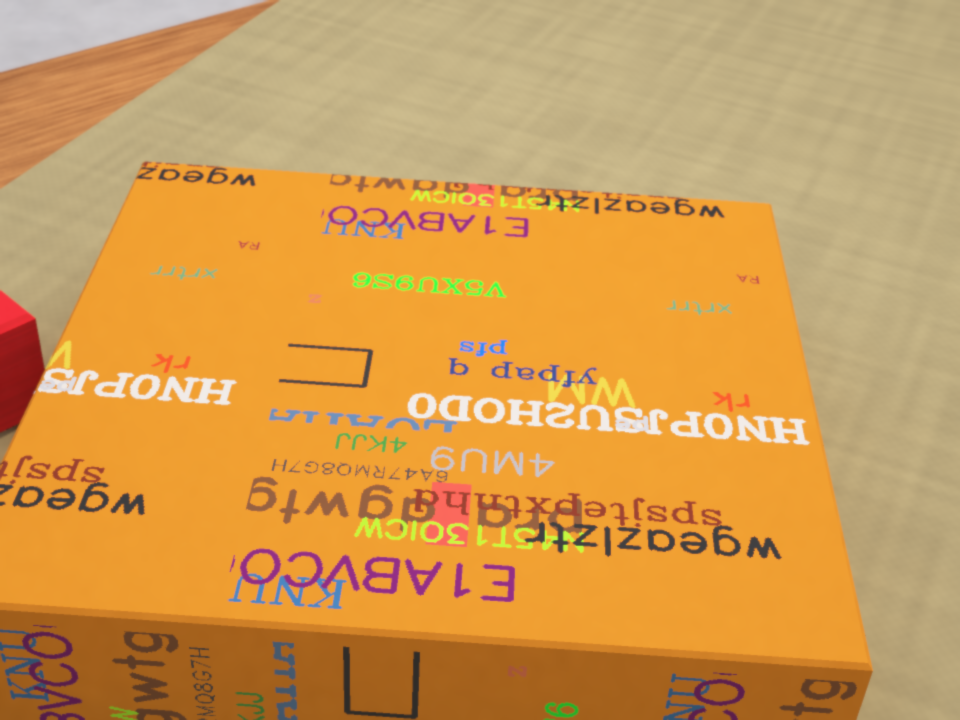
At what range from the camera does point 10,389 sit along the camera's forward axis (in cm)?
29.1

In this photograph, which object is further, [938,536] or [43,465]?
[938,536]

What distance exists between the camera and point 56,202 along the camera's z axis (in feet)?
1.205

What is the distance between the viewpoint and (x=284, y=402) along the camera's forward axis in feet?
0.847

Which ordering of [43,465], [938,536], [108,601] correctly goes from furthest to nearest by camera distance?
[938,536]
[43,465]
[108,601]

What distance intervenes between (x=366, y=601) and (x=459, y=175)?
0.622 ft

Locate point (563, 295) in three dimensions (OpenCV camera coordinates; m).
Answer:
(0.017, -0.013, 0.289)

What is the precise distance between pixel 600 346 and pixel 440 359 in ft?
0.104

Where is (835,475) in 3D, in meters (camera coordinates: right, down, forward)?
(0.075, 0.024, 0.298)

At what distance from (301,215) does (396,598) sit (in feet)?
0.373

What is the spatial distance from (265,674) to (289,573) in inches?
0.64

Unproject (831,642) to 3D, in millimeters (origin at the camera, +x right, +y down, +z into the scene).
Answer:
(55, 44, 219)

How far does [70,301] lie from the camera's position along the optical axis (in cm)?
33.4

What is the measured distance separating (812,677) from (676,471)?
4.6 centimetres

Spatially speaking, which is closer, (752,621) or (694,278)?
(752,621)

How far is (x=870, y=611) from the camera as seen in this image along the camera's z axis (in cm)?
26.8

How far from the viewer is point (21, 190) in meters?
0.371

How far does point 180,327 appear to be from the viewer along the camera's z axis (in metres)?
0.274

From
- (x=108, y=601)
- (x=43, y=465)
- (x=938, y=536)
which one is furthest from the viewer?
(x=938, y=536)

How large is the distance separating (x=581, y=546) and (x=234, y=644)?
5.8 centimetres

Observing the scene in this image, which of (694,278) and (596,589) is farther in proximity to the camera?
(694,278)

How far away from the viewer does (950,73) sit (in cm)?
45.4

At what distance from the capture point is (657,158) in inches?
15.79
